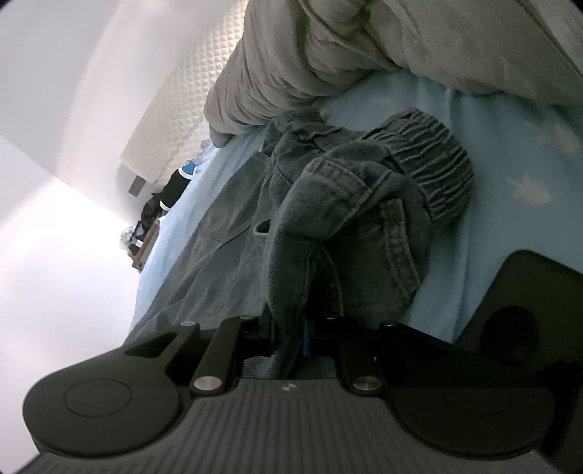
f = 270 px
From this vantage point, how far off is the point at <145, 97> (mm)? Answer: 1427 mm
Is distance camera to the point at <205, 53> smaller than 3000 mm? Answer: yes
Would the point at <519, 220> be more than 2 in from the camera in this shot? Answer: yes
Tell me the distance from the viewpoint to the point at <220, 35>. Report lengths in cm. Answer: 124.4 cm
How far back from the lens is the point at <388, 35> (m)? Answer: 0.207 m
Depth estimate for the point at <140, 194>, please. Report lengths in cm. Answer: 180.6 cm
